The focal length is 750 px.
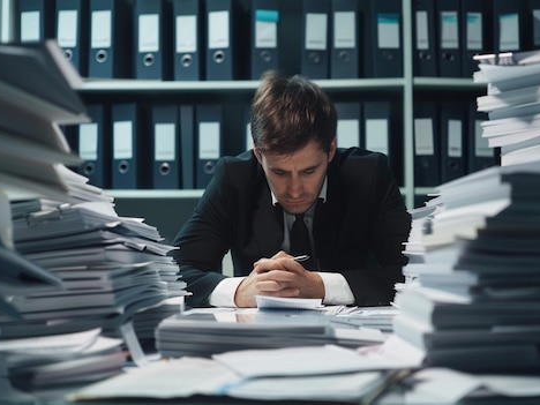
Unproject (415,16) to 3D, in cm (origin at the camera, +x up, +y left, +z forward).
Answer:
(72, -57, 291)

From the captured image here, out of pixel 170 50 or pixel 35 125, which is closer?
pixel 35 125

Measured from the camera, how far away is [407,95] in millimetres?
2861

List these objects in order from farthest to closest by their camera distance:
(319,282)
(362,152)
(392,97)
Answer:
(392,97)
(362,152)
(319,282)

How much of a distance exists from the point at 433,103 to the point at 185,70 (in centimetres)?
98

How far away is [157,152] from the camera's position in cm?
297

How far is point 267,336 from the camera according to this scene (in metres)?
0.80

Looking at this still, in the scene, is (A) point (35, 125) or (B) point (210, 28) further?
(B) point (210, 28)

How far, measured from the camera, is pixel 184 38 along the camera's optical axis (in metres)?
2.97

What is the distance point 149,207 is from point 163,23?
82 centimetres

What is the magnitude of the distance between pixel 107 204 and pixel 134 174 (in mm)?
1907

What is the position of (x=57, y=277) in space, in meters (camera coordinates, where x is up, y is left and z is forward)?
(-0.08, 0.22, 0.78)

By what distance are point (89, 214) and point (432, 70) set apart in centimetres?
223

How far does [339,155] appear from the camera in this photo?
2.60 meters

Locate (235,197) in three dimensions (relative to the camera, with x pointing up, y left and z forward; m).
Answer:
(0.02, 0.11, 2.49)

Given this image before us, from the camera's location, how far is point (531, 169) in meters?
0.65

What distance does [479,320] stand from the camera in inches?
26.6

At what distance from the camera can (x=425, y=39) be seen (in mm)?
2911

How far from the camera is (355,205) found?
8.22 feet

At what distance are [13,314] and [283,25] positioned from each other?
9.25 ft

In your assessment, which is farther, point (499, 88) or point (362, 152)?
point (362, 152)

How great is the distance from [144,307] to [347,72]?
211 cm

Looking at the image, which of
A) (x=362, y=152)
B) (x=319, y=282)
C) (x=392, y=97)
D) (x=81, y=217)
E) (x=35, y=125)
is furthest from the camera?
(x=392, y=97)
